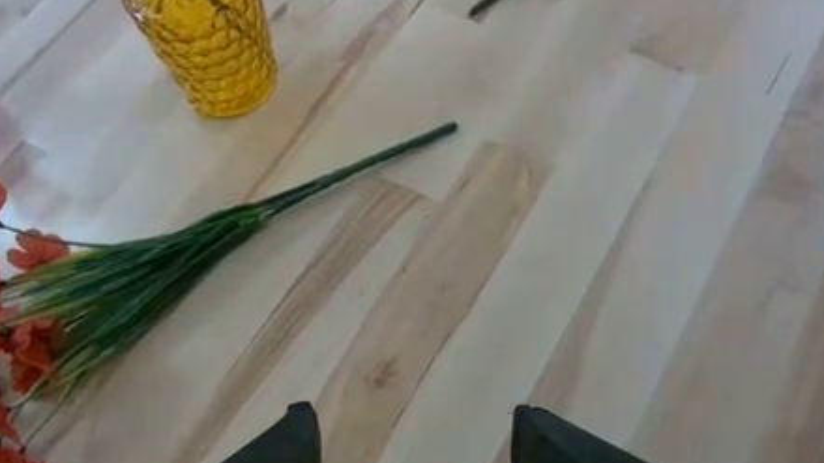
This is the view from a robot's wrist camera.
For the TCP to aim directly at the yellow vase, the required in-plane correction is 9.6 centimetres left and 9.9 centimetres up.
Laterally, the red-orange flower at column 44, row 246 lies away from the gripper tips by 18.7 centimetres left.
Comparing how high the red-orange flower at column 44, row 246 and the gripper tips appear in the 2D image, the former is higher.
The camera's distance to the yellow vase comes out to 31.7 centimetres.
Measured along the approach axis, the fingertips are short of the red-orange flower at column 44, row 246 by 23.0 centimetres.
